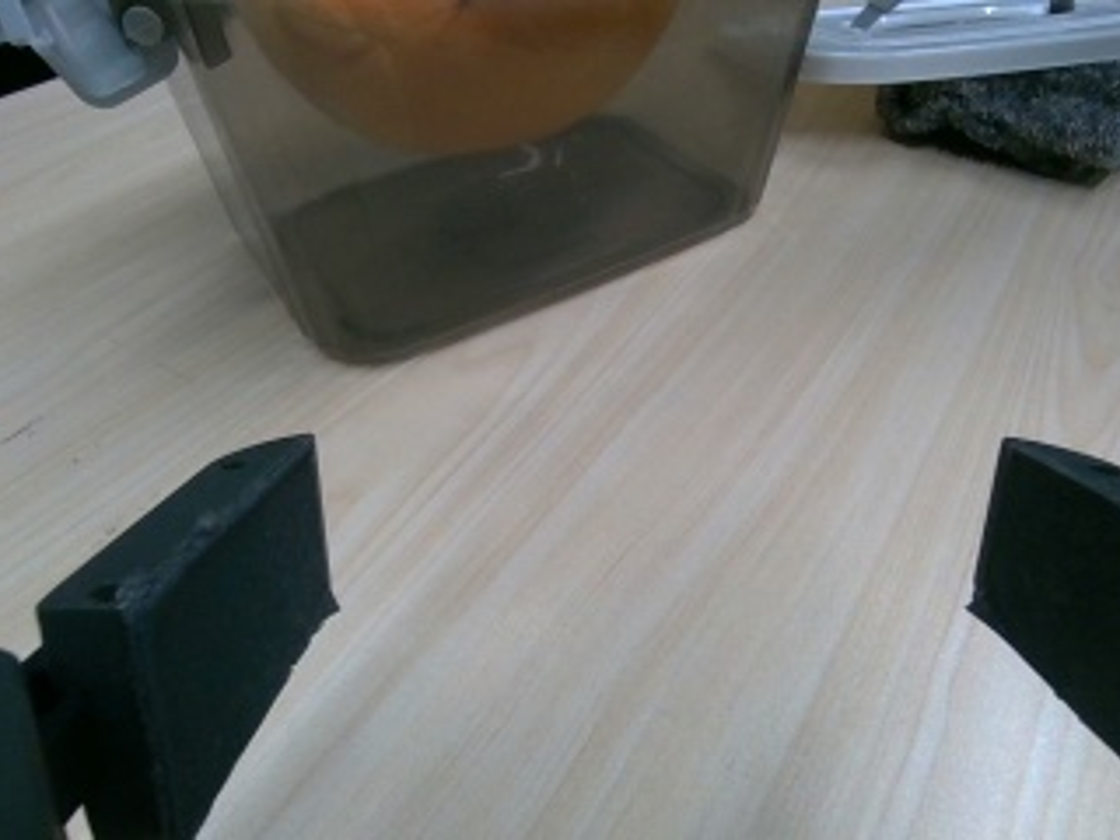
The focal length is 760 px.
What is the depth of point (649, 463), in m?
0.23
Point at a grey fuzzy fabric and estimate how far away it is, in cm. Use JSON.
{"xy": [1062, 120], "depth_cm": 32.5}
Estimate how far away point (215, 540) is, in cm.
6.7
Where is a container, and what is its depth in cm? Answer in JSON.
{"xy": [474, 152], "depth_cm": 21.9}
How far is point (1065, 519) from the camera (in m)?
0.08
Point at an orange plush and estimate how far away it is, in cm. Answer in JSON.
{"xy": [453, 78], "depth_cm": 19.8}
